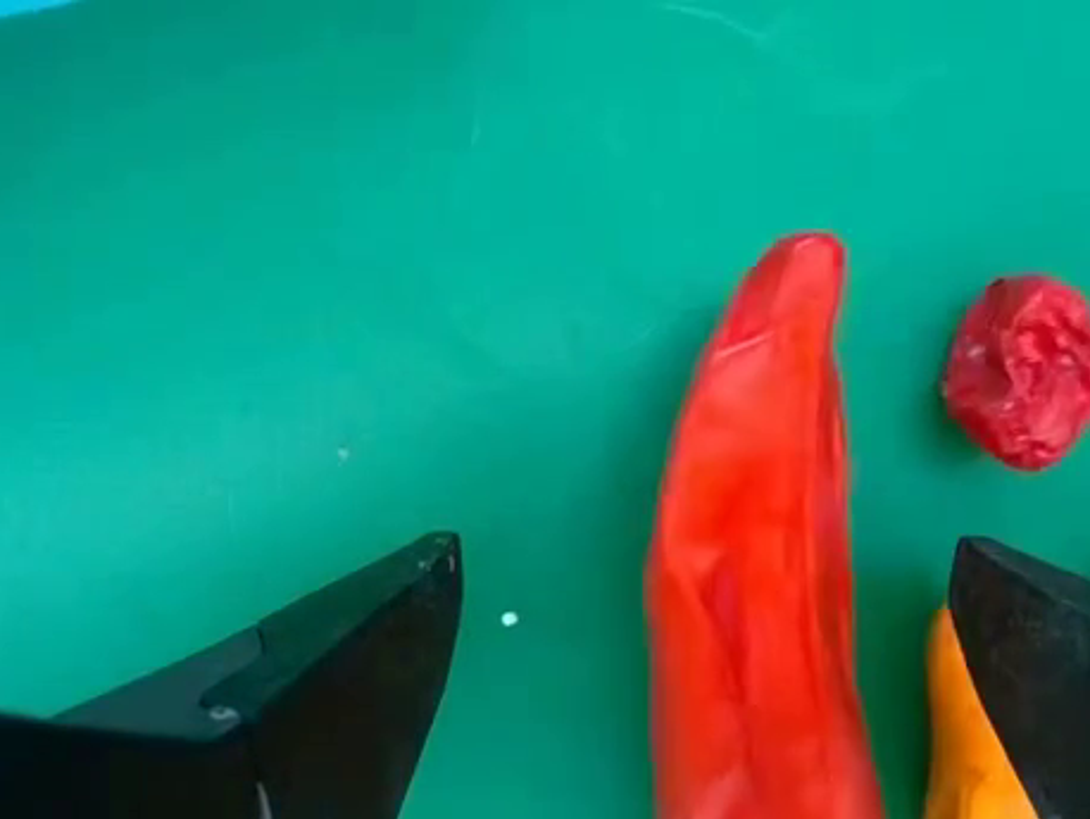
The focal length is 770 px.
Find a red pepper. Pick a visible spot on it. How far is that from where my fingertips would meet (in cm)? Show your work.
Where the fingertips would meet: at (683, 572), depth ≈ 11.0 cm
Red pepper: at (760, 739), depth ≈ 11.0 cm
Ahead = object depth − fingertip depth = 11.0 − 11.0 = 0.0 cm
Right of the fingertips ≈ 1.1 cm
Down from the fingertips ≈ 2.4 cm
Straight-line distance = √(ahead² + right² + down²) = √(0.0² + 1.1² + 2.4²) = 2.6 cm
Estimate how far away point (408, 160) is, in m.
0.138
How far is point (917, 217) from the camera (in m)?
0.153
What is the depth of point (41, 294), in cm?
12.7
